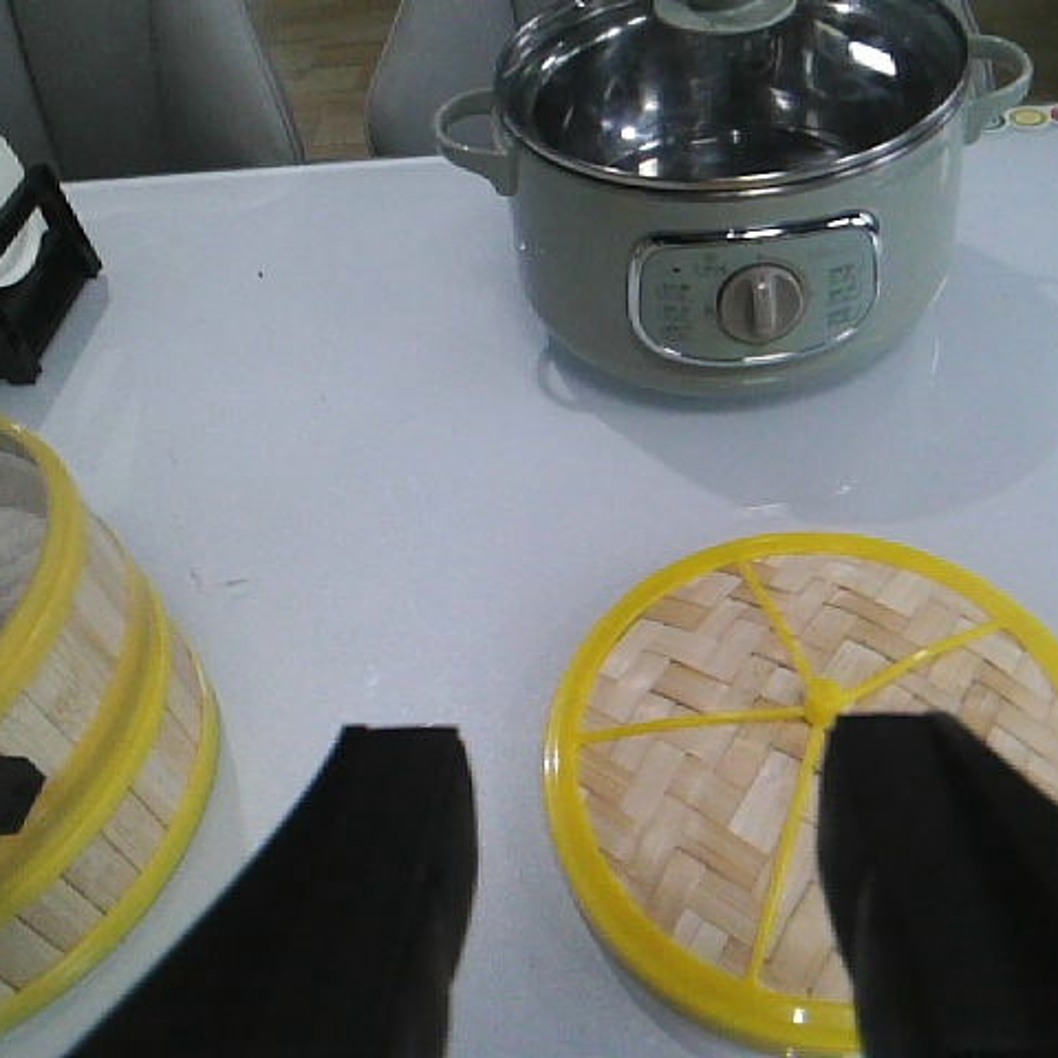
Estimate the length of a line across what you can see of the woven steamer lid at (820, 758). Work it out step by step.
Real span ≈ 22.0 cm
Edge pixels: (599, 936), (1014, 604)
Span in pixels = √((1014 − 599)² + (936 − 604)²) = 531 px
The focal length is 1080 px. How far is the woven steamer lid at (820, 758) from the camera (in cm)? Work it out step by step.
Depth = focal length × real span / span in pixels = 1080 × 22.0 / 531 = 44.7 cm
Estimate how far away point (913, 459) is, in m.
0.56
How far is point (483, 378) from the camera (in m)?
0.63
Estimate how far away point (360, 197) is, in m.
0.77
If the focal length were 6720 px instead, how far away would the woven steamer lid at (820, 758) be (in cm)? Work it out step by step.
Depth = focal length × real span / span in pixels = 6720 × 22.0 / 531 = 278.4 cm
